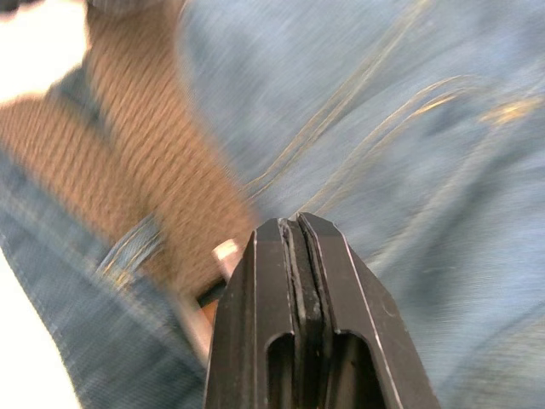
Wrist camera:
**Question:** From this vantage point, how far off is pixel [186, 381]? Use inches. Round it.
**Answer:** It's 5 in away.

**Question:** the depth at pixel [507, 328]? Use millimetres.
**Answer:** Depth: 99 mm.

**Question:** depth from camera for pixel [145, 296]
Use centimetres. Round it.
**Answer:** About 12 cm.

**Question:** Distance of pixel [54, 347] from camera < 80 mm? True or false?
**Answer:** false

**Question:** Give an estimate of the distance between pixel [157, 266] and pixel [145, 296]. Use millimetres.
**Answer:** Roughly 11 mm in a straight line.

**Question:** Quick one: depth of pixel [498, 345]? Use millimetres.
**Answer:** 95 mm from the camera.

